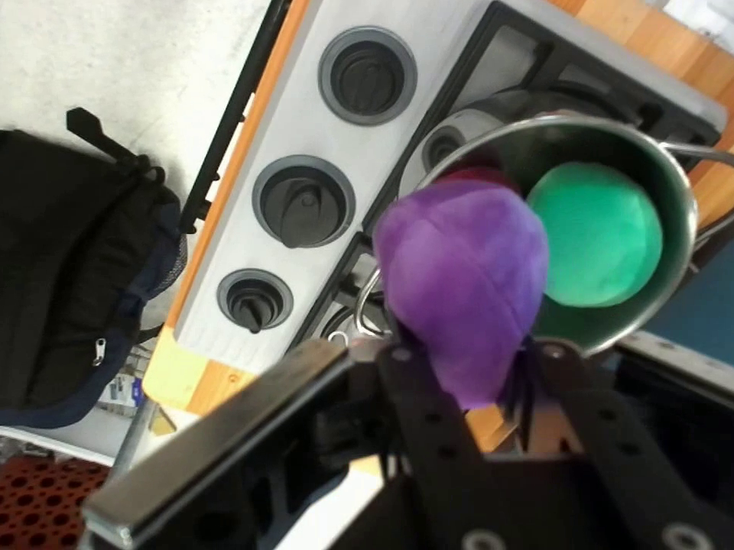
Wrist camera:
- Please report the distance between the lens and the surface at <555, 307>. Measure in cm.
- 28.0 centimetres.
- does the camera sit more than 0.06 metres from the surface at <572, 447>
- Yes.
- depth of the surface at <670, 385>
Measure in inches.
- 4.7 inches.
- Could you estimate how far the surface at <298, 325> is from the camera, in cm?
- 37.3 centimetres.
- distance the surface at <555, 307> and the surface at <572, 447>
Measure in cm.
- 19.3 centimetres.
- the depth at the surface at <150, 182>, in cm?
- 90.4 centimetres.
